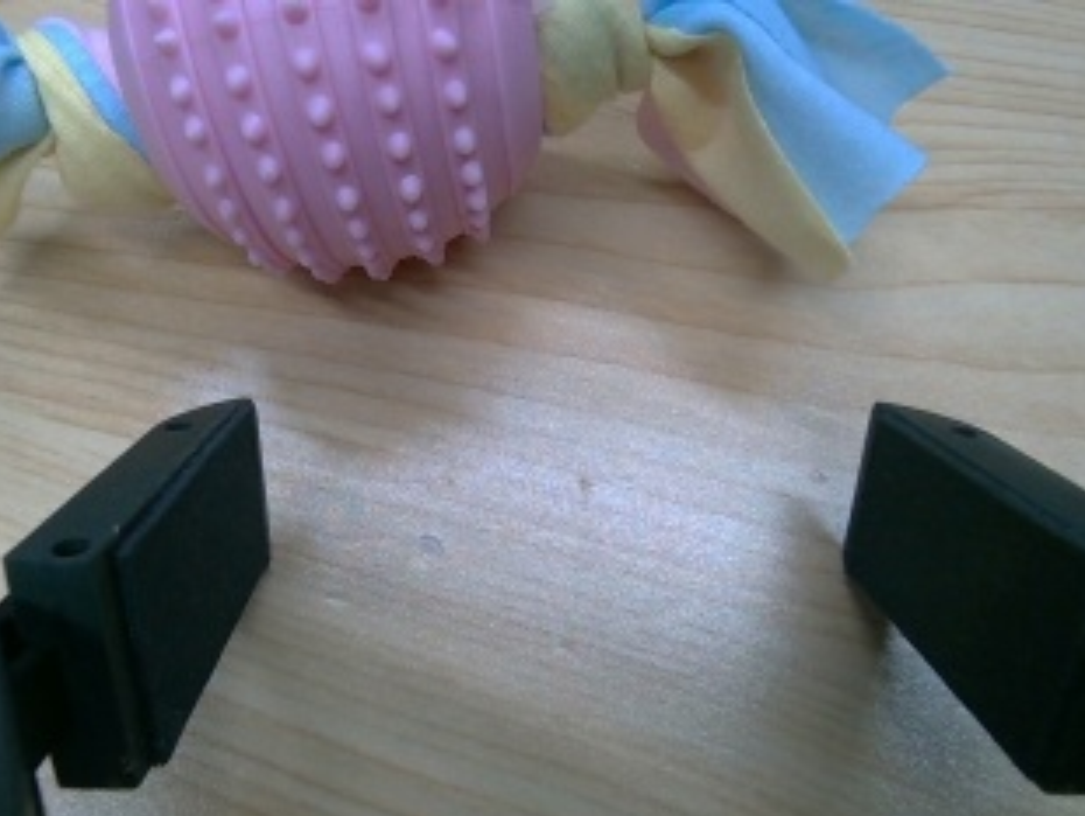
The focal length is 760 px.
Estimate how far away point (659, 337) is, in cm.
11.7
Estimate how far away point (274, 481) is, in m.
0.106
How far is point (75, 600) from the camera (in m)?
0.057
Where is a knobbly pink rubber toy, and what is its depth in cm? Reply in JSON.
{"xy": [341, 117], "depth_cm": 8.4}
